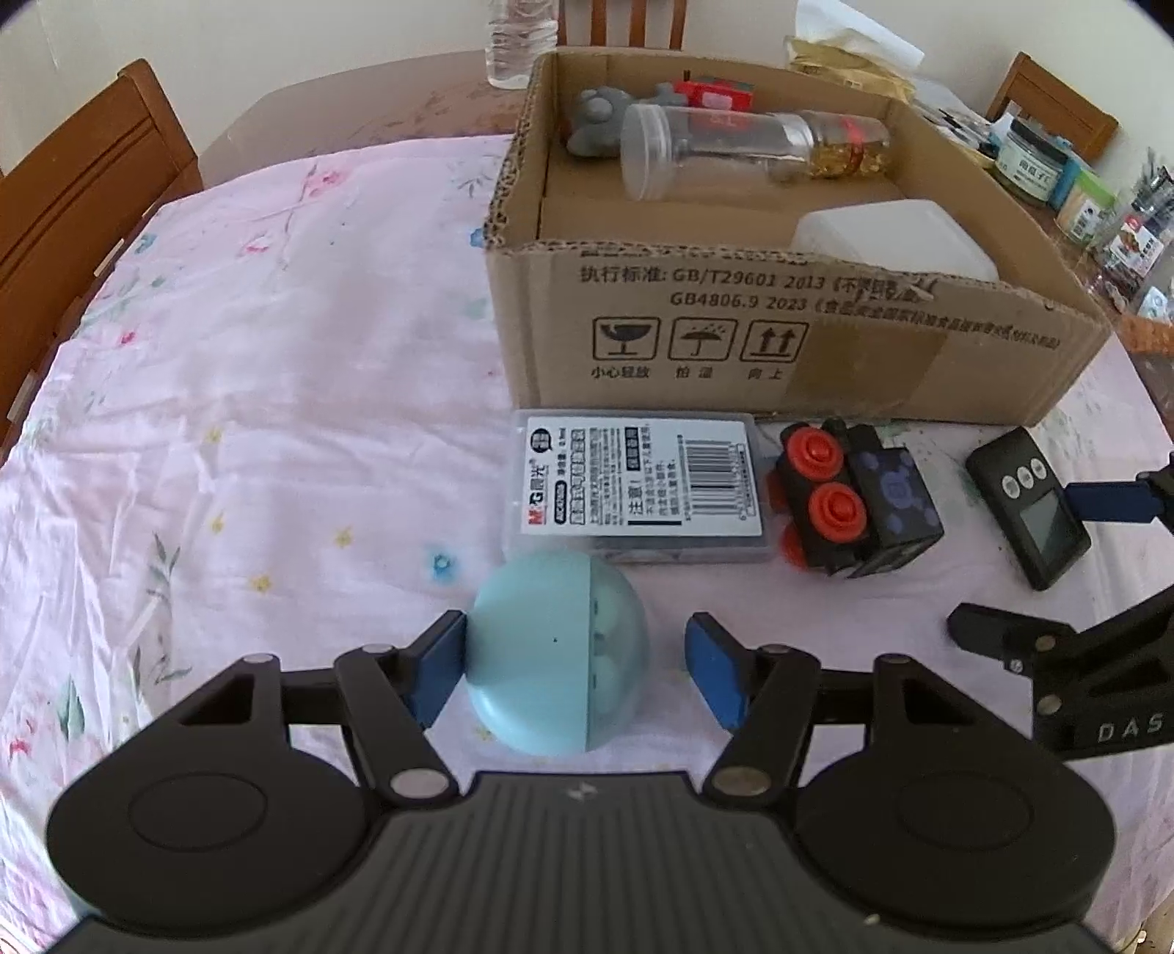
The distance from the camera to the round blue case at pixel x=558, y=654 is 13.0 centimeters.
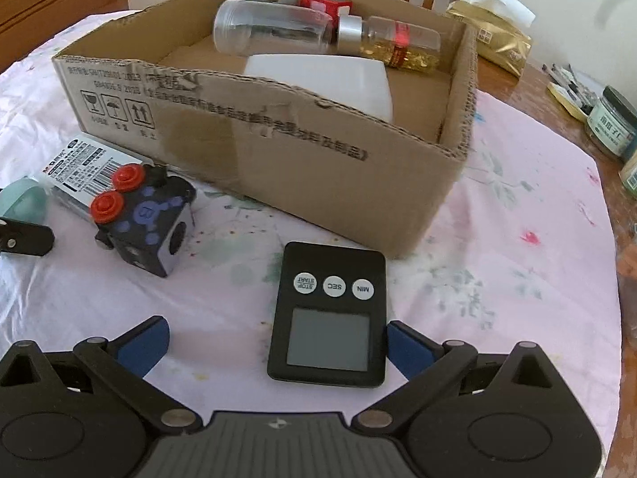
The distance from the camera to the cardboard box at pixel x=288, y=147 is 13.6 centimeters.
